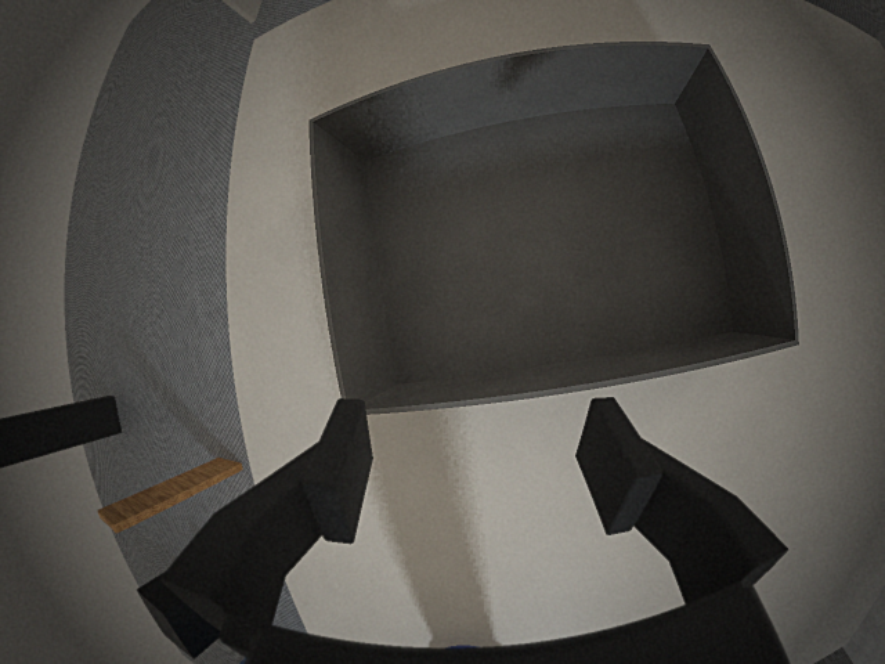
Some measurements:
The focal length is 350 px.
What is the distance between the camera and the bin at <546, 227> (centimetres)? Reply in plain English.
Estimated at 21.9cm.
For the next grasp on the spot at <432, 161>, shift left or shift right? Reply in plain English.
For the spot at <432, 161>, it's left.
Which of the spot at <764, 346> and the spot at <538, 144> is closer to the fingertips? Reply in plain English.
Nearer: the spot at <764, 346>
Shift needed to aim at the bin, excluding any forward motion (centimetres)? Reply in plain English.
Jog 5.8cm to the right and 4.2cm up.
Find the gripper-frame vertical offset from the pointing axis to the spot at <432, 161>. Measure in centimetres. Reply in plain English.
I'd say 8.6cm up.
